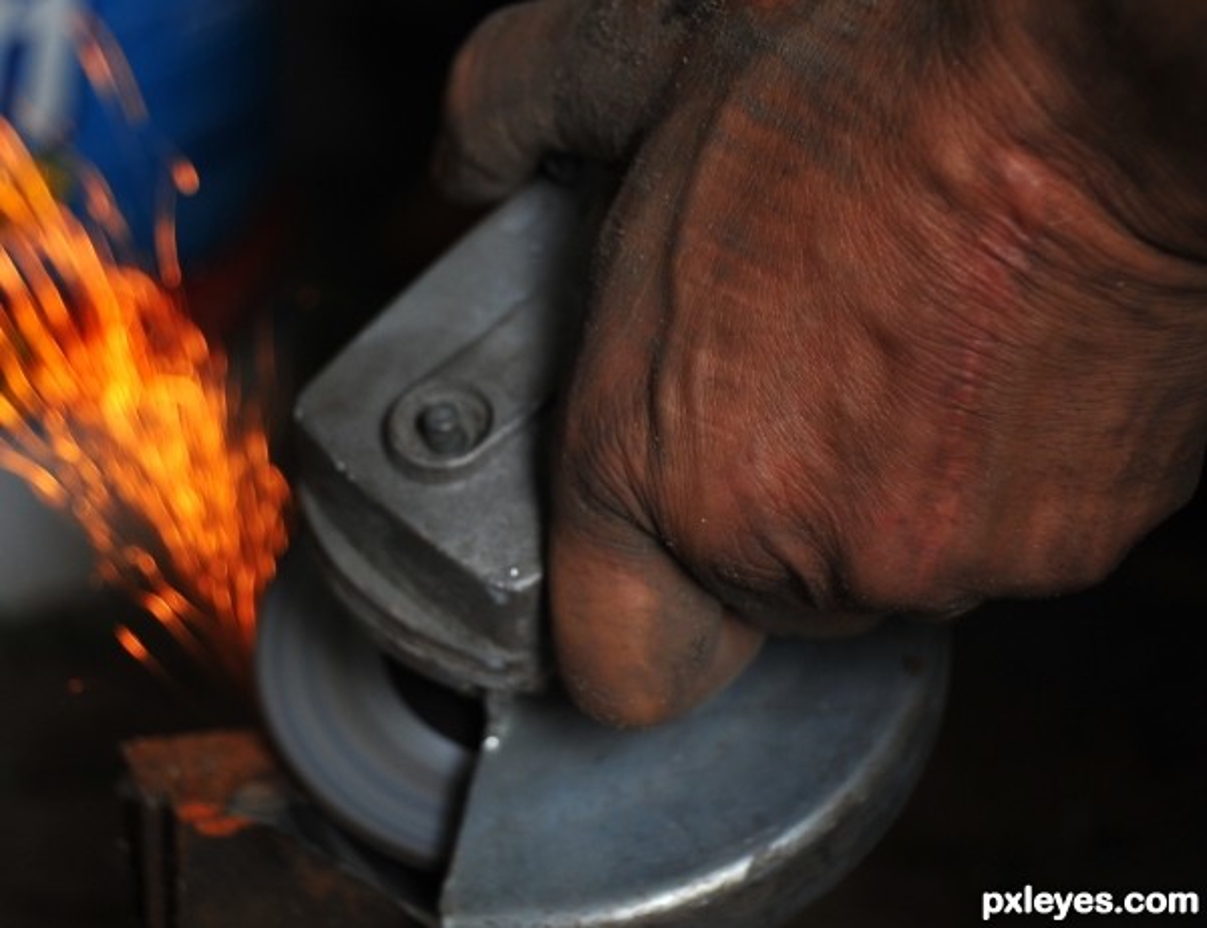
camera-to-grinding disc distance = 44.5 centimetres
